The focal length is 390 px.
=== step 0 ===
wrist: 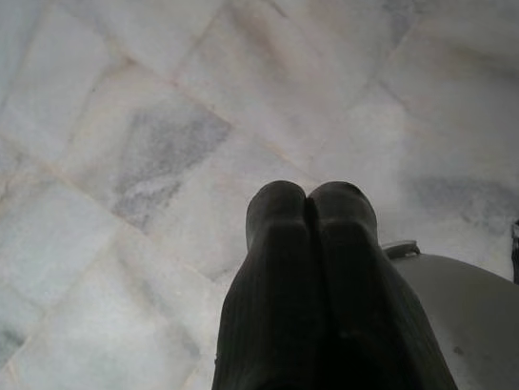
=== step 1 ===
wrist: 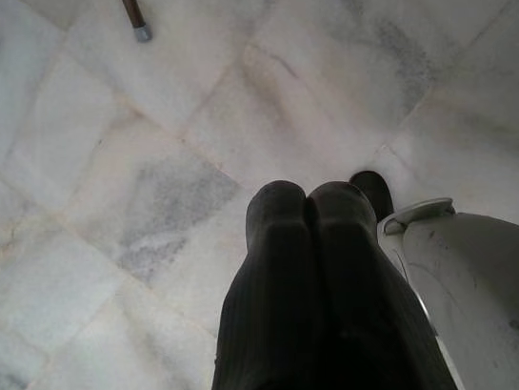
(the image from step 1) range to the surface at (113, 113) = 0.657 m
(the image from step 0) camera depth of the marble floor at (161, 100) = 0.653 m
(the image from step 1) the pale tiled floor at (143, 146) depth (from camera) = 0.655 m
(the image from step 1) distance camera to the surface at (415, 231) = 0.236 m
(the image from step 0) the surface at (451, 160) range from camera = 0.578 m
